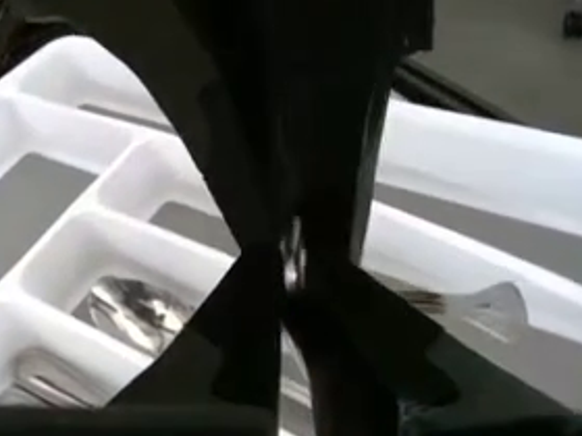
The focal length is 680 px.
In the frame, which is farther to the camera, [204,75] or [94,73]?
[94,73]

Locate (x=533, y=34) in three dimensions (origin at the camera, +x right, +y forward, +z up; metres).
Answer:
(0.651, 1.873, 0.502)

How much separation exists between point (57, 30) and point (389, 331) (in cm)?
53.3

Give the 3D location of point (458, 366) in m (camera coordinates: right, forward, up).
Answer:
(0.016, 0.070, -0.014)

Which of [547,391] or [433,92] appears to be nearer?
[547,391]

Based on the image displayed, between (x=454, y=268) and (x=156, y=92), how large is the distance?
0.763 ft

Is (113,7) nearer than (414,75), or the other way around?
(113,7)

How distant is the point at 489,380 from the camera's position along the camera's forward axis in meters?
0.067

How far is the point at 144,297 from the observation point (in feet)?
1.061

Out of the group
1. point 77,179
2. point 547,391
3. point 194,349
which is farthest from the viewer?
point 77,179

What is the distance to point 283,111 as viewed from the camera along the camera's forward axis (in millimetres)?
114

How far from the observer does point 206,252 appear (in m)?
0.316

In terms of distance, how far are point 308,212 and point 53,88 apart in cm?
38.0

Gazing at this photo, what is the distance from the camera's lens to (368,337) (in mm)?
76

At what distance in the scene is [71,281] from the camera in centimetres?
33.8

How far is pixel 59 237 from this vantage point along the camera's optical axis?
0.333m

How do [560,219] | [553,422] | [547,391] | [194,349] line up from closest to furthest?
[553,422]
[194,349]
[547,391]
[560,219]

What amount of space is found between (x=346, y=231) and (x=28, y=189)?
0.349 metres

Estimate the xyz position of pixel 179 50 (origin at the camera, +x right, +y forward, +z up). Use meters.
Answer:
(-0.019, 0.109, 0.028)

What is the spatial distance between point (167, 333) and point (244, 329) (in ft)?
0.800

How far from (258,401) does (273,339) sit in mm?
13

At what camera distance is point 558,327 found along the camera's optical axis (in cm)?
31.1

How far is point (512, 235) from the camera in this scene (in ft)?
1.149
